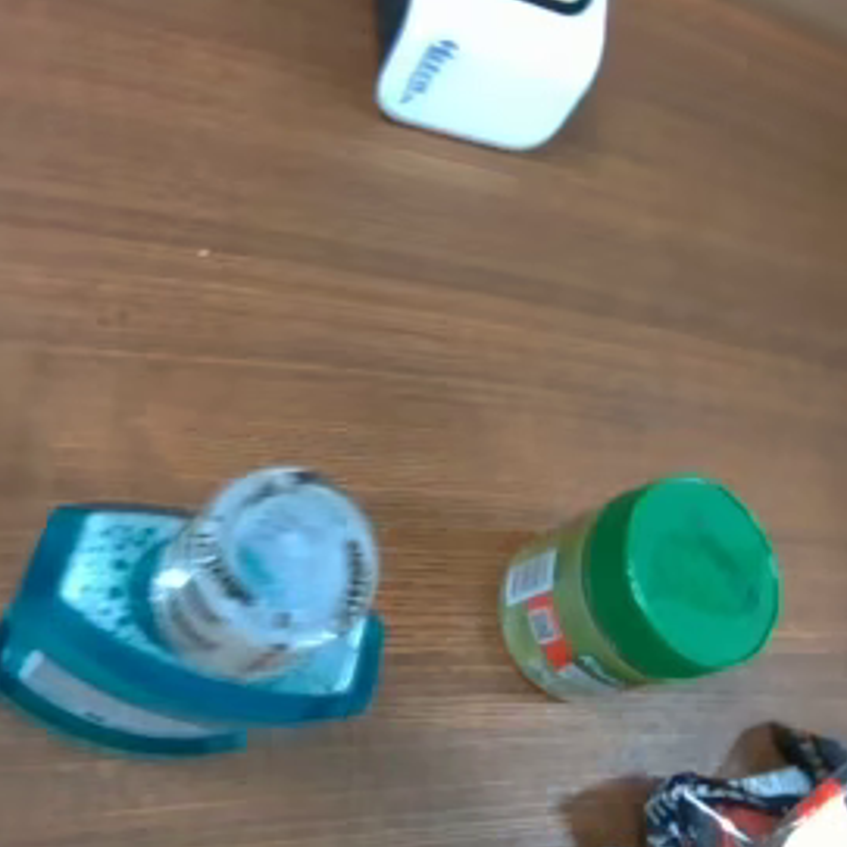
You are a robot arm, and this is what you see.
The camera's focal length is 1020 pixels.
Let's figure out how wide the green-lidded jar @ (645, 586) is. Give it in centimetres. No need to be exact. 6 cm
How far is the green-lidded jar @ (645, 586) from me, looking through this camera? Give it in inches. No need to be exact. 13 in
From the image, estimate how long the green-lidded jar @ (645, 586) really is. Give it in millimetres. 100 mm
